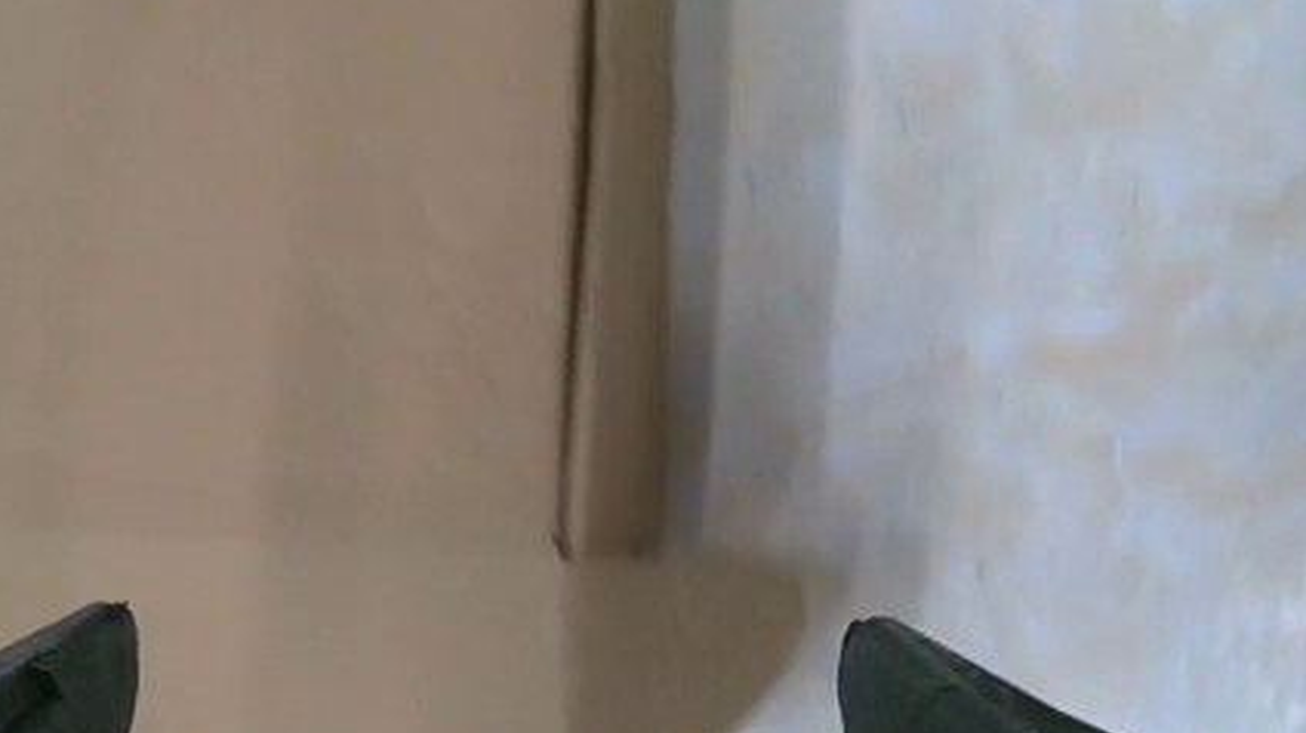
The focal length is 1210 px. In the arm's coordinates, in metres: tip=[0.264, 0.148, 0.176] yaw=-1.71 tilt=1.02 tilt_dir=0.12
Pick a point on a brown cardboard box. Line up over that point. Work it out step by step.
Brown cardboard box: pixel (201, 254)
Going straight down, the gripper lands at: (691, 633)
Error right in the image ≈ -0.110 m
Error up in the image ≈ 0.087 m
Image right, in the arm's axes = (cos(yaw), sin(yaw)) = (cos(-1.71), sin(-1.71)) = (-0.139, -0.990)
Image up, in the arm's axes = (-sin(yaw), cos(yaw)) = (0.990, -0.139)
Move = error right × image right + error up × image up = -0.110 × (-0.139, -0.990) + 0.087 × (0.990, -0.139) = (0.101, 0.097) m
New position = tip + move = (0.264, 0.148) + (0.101, 0.097) = (0.365, 0.245) m
Length of the move = √(0.101² + 0.097²) = 0.140 m
Lined up already (within 0.02 m)? 0.140 ≥ 0.02, so no
